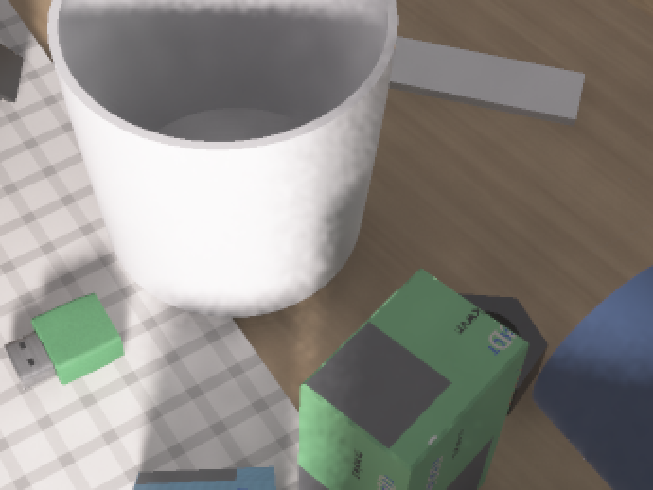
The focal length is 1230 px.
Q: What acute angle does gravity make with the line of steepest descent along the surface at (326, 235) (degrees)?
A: 4
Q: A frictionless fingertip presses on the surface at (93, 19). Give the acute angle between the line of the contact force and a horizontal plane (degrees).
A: 3
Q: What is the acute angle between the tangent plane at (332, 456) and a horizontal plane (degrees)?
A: 90
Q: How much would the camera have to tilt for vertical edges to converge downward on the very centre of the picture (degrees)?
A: 36
